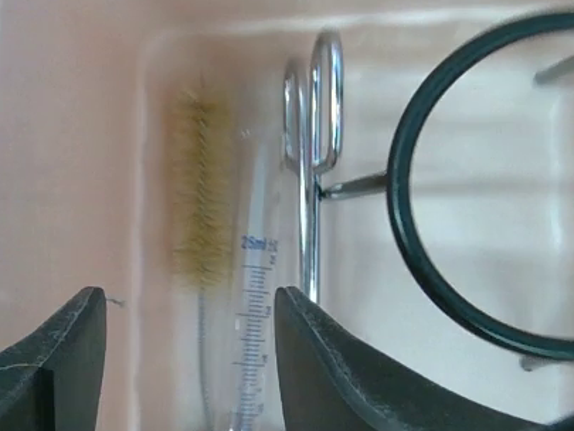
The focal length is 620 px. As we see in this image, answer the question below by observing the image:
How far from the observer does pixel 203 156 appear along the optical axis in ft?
0.89

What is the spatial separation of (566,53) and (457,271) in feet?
0.31

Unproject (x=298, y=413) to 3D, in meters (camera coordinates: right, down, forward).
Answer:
(0.002, 0.037, 0.114)

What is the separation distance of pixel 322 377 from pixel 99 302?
0.06 m

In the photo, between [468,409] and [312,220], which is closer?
[468,409]

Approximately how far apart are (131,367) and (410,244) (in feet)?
0.46

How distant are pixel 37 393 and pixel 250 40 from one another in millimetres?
199

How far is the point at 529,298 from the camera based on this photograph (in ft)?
0.88

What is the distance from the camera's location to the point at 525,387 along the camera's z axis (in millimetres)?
268

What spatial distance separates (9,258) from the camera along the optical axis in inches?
6.08

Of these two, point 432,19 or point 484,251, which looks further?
point 484,251

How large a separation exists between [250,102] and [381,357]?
19.1 centimetres

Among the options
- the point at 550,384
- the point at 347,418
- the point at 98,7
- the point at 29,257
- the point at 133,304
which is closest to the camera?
the point at 347,418

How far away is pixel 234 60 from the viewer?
0.867 ft

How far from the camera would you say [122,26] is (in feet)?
0.70

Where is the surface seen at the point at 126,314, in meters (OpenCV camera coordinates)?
(-0.064, 0.039, 0.238)

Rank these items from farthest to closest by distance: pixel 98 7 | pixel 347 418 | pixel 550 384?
1. pixel 550 384
2. pixel 98 7
3. pixel 347 418

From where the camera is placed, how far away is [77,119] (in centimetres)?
19.4

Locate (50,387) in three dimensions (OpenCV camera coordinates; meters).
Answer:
(-0.035, 0.025, 0.086)

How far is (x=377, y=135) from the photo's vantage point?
278mm

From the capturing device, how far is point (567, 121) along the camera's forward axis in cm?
27.0

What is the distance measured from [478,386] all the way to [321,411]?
0.19 meters

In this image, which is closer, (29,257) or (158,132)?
(29,257)
